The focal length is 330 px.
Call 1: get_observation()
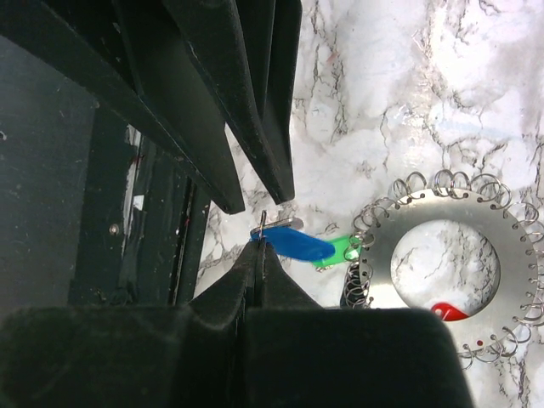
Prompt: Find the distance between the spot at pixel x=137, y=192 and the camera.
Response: Estimated at 357 mm.

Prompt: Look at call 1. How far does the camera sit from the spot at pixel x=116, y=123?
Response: It's 357 mm away.

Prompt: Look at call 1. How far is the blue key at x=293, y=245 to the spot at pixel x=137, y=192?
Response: Estimated: 249 mm.

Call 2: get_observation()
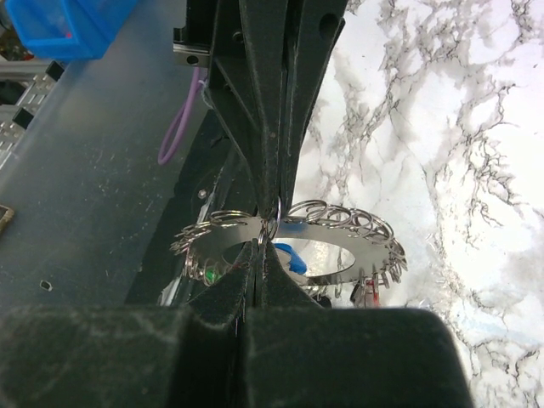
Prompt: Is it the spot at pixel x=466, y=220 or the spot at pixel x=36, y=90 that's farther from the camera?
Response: The spot at pixel x=36, y=90, it's more distant.

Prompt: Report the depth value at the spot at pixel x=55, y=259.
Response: 453 mm or so.

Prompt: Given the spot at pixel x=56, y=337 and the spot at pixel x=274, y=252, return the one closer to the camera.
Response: It's the spot at pixel x=56, y=337.

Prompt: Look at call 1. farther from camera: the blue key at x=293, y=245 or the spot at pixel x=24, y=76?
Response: The spot at pixel x=24, y=76 lies farther out.

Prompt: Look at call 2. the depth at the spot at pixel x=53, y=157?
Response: Looks like 552 mm.

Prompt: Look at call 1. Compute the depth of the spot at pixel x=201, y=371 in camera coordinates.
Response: The spot at pixel x=201, y=371 sits about 47 mm away.

